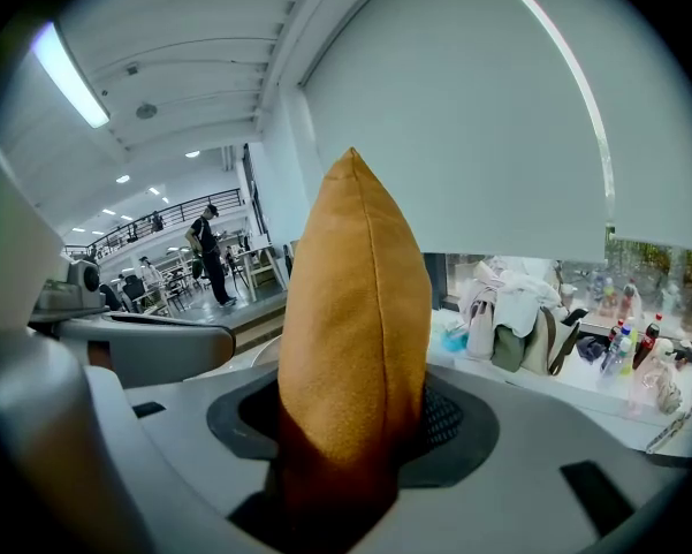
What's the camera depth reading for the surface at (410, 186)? approx. 2.7 feet
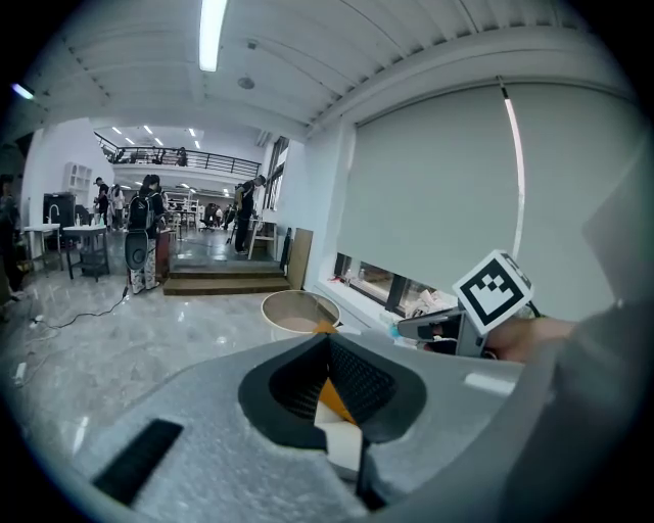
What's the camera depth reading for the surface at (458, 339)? approx. 0.5 feet
